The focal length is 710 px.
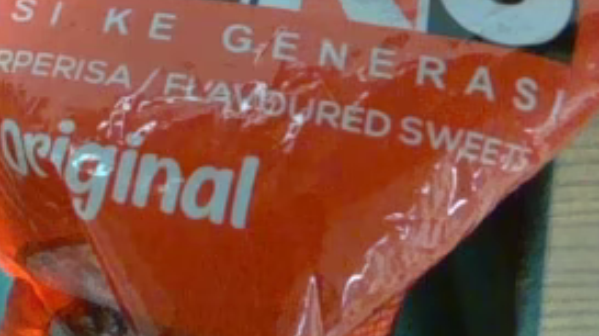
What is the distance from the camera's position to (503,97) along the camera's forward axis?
85 mm

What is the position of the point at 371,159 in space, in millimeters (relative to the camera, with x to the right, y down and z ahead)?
(8, -1, 83)

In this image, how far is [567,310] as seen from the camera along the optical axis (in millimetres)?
197

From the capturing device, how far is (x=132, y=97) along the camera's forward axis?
0.081 metres

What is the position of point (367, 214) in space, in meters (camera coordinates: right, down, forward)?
(0.007, 0.005, 0.083)

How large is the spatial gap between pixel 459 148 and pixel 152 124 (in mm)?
35

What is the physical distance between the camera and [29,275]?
8.8cm

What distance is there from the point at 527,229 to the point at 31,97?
14.0 centimetres

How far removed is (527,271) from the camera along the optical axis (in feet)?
0.627

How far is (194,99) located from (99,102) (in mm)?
11

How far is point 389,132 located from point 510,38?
18 mm

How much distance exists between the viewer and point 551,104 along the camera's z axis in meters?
0.086

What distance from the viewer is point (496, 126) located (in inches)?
3.35

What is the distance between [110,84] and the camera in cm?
8.1

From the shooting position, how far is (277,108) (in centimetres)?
8.2

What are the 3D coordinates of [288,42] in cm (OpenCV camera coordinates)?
(-0.1, -1.5, 8.3)
